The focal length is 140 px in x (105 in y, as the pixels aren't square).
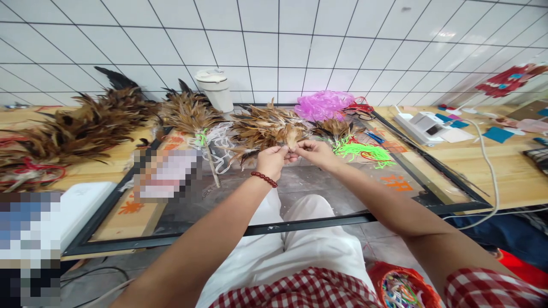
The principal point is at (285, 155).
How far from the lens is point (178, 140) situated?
0.40 m

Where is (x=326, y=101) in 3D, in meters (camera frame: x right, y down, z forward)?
(0.151, -0.262, 0.494)

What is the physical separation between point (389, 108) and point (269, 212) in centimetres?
80.9

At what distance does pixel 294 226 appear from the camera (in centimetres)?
25.1

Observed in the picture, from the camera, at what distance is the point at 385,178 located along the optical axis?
47.28 inches

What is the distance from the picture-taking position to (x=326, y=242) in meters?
0.38

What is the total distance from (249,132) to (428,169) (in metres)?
0.52

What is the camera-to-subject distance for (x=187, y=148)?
0.38 metres

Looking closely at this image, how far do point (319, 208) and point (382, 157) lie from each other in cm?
32.7

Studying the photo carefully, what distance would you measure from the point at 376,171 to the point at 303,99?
123.5 centimetres

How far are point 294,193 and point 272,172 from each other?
90.4 cm

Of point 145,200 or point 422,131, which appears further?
point 422,131

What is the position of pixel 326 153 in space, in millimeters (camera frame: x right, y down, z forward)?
(86, -5, 285)

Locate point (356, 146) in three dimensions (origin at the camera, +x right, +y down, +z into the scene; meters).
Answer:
(0.212, -0.035, 0.401)

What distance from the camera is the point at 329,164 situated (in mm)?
276

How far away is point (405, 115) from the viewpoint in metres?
0.54

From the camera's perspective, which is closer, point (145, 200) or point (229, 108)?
point (145, 200)

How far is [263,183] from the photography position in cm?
24.8

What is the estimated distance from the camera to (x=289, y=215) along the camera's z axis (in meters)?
0.53

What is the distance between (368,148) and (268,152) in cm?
30.2
